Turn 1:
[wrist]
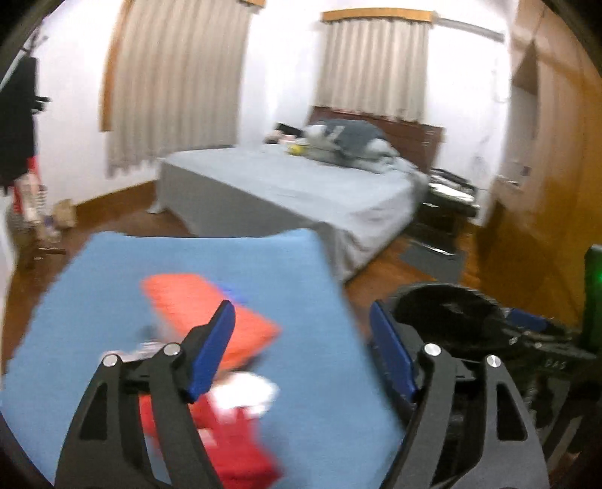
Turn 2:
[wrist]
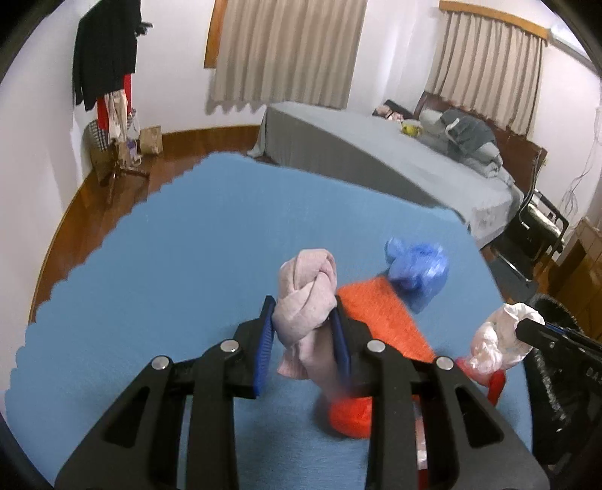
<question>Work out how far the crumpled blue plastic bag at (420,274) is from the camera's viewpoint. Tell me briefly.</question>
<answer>0.22 meters from the camera.</answer>
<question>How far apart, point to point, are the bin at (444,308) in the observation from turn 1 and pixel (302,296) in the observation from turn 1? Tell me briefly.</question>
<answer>About 0.30 meters apart.</answer>
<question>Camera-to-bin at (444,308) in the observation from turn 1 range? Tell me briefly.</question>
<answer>Roughly 0.40 meters.</answer>
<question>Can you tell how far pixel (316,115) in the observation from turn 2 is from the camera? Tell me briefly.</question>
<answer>Depth: 1.38 meters.</answer>
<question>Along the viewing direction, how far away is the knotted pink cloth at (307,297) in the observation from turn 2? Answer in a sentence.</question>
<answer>That's 0.10 meters.</answer>
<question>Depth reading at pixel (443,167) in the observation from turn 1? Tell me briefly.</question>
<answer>Depth: 2.16 meters.</answer>
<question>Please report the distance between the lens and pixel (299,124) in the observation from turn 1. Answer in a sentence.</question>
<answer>That's 3.10 meters.</answer>
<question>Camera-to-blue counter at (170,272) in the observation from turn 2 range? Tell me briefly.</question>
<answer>Approximately 0.22 meters.</answer>
